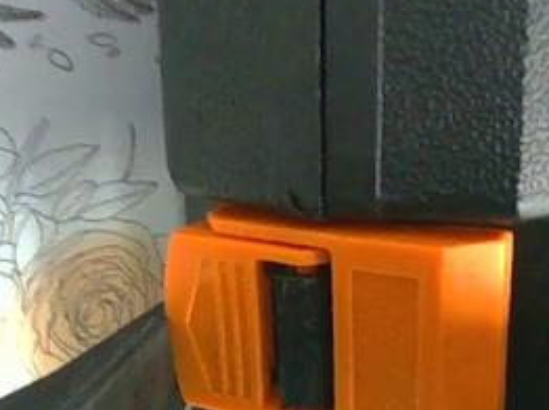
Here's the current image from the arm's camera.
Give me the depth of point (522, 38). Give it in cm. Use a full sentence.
Point (522, 38) has a depth from the camera of 10.2 centimetres.

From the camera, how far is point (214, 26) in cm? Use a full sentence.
The range from the camera to point (214, 26) is 12.2 centimetres.

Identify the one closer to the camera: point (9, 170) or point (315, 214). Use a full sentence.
Checking point (9, 170) against point (315, 214), the one with less depth is point (315, 214).

